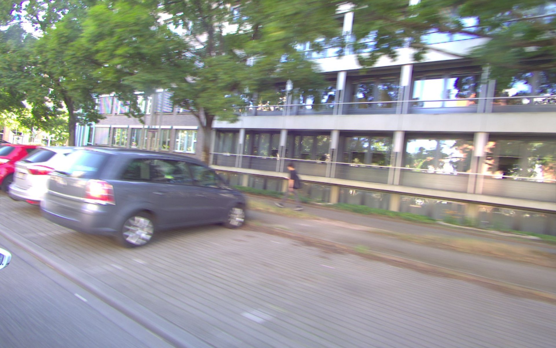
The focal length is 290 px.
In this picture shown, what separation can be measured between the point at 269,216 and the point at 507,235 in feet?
26.8

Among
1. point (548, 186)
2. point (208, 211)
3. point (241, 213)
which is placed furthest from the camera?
point (548, 186)

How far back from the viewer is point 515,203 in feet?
42.3

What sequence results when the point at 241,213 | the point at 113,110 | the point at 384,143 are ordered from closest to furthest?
the point at 241,213
the point at 384,143
the point at 113,110

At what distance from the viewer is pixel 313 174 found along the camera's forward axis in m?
19.7

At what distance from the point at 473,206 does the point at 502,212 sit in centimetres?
123

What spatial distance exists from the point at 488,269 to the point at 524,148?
11953mm

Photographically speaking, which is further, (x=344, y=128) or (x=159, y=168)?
(x=344, y=128)

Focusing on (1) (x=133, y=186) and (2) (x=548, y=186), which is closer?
(1) (x=133, y=186)

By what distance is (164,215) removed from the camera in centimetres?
513

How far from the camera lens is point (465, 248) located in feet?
22.2

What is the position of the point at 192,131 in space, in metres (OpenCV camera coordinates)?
(-8.06, -4.48, 26.46)

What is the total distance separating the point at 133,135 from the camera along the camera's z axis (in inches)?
1243

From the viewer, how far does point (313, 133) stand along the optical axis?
19.9 meters

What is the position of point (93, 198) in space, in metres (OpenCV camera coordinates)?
(-2.78, 0.24, 4.28)

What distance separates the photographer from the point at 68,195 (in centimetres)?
435

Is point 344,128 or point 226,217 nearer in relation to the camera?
point 226,217

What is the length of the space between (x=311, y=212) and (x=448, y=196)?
26.3 feet

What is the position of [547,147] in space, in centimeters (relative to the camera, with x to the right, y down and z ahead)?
(1263, -154, 1345)

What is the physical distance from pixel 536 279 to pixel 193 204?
21.3 ft

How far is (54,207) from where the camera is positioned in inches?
182

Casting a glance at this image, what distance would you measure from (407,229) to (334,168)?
28.8ft

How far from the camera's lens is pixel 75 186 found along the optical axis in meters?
4.28
